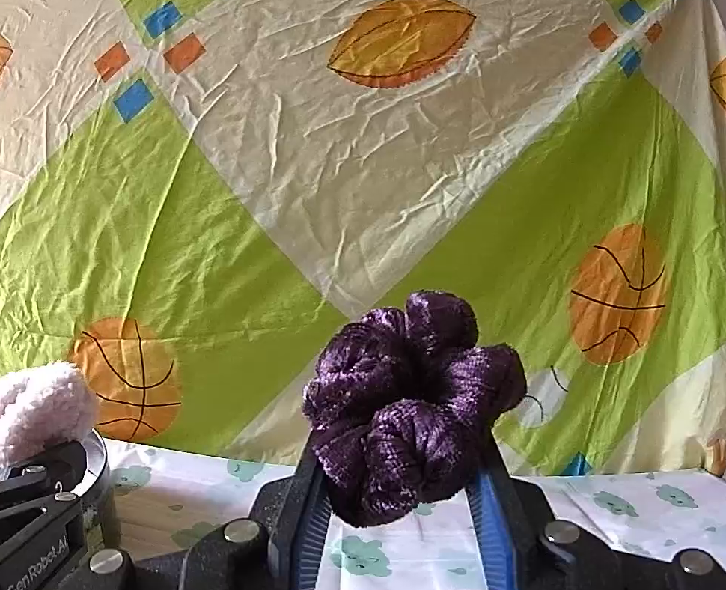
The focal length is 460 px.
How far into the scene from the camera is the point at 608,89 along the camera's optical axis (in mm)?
440

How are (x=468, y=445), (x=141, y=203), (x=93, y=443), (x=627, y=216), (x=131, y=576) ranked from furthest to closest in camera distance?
(x=627, y=216)
(x=141, y=203)
(x=93, y=443)
(x=468, y=445)
(x=131, y=576)

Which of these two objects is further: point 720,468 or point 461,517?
point 720,468

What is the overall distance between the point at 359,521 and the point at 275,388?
1.253ft

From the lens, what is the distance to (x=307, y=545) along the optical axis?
76mm

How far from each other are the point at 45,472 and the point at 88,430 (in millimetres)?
47

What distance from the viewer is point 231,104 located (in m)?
0.423

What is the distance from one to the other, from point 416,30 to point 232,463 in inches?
19.72

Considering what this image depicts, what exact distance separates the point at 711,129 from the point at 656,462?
44.9 cm

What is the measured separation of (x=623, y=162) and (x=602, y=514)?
15.49 inches

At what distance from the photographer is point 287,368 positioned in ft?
1.509

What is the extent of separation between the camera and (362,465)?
96mm

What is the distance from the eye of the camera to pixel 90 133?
414 millimetres

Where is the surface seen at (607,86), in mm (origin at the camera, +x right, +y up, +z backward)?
(276, 248, -440)

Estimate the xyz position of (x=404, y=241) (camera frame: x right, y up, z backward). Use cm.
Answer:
(4.0, 5.2, -44.2)

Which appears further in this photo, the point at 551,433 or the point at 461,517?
the point at 551,433

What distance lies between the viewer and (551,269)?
18.62 inches

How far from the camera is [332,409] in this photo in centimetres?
10.7

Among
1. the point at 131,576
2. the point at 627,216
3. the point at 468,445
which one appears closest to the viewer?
the point at 131,576

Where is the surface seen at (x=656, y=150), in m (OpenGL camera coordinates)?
(0.350, 0.182, -0.456)

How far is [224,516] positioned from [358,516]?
31.8 cm

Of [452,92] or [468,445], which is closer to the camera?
[468,445]

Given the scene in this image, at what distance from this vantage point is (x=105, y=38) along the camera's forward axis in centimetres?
40.9
